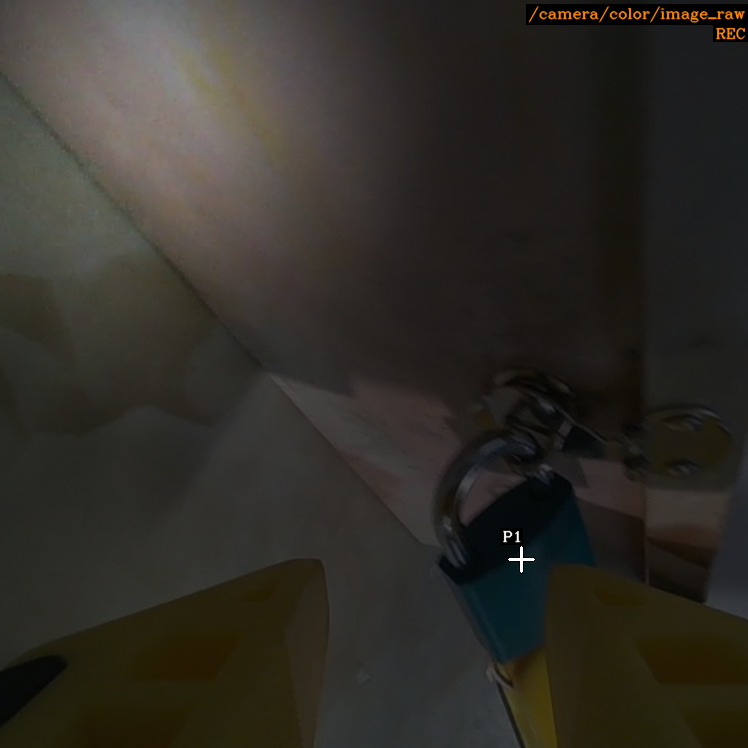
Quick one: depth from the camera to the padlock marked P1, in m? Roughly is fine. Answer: 0.09 m
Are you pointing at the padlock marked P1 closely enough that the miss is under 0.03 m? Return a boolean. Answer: True
